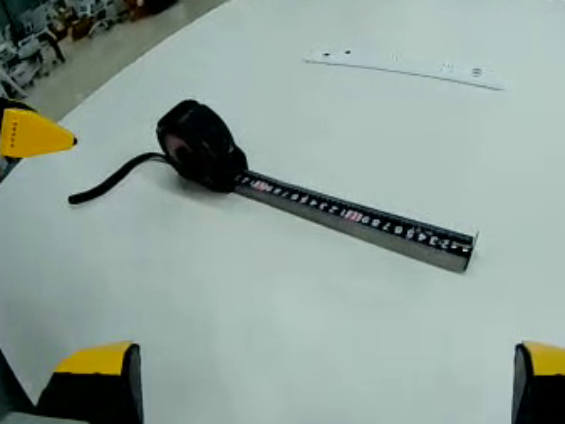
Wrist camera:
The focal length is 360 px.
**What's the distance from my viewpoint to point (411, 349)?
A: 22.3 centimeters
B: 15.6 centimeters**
A

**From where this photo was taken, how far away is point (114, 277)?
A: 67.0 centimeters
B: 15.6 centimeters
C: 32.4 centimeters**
C

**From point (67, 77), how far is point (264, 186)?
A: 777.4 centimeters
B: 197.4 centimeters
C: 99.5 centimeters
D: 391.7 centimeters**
D

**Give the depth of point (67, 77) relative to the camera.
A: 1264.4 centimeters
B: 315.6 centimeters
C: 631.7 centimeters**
B

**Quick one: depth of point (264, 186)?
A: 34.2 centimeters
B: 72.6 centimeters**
A

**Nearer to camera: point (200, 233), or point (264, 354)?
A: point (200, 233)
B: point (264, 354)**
B

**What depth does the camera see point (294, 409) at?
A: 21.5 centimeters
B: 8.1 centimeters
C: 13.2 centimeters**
A

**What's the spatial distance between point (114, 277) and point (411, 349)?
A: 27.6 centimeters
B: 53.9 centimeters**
A

